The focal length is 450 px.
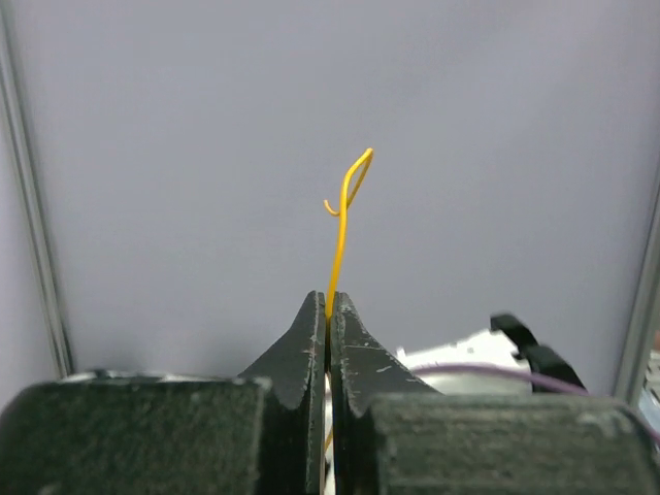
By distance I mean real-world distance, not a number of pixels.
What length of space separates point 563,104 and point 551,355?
0.445 m

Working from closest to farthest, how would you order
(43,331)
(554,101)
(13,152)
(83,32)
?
(554,101) → (83,32) → (13,152) → (43,331)

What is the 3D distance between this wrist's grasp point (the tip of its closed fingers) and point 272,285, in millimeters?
656

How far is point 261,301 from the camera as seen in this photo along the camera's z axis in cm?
80.7

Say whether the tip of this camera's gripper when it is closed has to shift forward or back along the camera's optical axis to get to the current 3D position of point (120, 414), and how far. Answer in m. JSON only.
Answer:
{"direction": "back", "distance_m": 0.116}

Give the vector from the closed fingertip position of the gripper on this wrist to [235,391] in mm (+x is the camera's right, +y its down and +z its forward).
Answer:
(-7, -8, -115)

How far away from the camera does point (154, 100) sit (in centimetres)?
74.2

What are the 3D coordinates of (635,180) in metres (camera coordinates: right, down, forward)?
(0.457, -0.099, 0.659)

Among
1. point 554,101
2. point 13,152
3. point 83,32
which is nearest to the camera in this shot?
point 554,101

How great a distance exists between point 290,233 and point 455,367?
44.9 centimetres

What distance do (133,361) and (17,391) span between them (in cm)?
20.9

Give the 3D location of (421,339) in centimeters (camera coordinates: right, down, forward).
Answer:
(16.2, 16.4, 79.4)

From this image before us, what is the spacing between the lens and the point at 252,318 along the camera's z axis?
2.689 feet

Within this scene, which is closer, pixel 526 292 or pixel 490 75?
pixel 490 75

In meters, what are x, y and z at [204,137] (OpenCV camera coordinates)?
(-0.210, -0.184, 0.745)

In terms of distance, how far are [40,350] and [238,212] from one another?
19.99 inches

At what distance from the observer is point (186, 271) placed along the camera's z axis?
2.690 ft

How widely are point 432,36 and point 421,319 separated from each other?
454 mm

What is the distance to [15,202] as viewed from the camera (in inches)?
31.82

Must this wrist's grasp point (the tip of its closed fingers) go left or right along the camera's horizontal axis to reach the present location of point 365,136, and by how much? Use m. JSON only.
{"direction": "right", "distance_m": 0.056}

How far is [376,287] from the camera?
0.774m

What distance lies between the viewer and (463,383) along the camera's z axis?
0.362 m

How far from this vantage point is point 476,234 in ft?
2.366

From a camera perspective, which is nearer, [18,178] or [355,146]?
[355,146]

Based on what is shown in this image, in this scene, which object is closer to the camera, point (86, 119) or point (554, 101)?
point (554, 101)

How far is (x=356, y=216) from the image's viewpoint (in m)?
0.743

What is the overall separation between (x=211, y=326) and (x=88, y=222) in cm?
30.3
